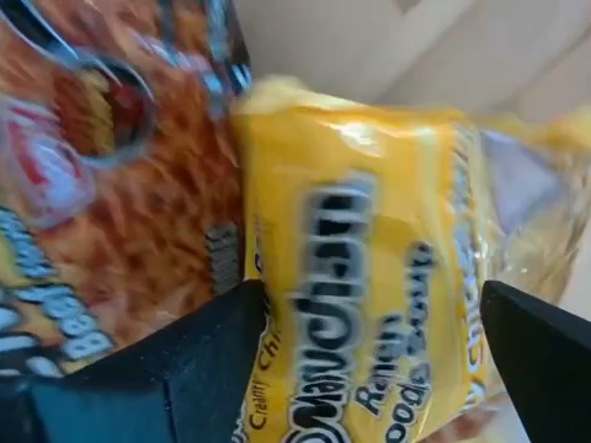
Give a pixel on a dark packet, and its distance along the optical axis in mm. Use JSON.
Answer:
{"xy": [97, 185], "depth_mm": 91}

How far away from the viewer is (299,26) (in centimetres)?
11.4

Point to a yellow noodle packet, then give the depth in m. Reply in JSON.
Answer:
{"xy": [355, 185], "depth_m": 0.091}

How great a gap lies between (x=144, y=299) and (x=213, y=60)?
0.062 metres

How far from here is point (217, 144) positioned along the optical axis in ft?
0.343

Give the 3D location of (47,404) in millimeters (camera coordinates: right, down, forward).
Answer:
(-23, 17, 39)

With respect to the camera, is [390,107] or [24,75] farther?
[390,107]

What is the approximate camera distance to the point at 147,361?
0.065 metres

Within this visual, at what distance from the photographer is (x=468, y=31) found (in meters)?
0.120

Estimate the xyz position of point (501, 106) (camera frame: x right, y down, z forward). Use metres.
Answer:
(0.072, -0.040, 0.132)

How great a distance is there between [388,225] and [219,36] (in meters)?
0.057

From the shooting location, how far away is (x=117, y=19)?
0.083 metres

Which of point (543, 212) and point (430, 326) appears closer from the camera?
point (430, 326)

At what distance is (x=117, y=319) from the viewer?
0.345 ft

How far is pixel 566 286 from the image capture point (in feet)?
0.567

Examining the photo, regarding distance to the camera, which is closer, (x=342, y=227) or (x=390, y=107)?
(x=342, y=227)

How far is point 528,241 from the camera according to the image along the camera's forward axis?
147 millimetres

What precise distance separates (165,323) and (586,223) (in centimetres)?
17.0

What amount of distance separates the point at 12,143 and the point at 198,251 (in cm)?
4.7
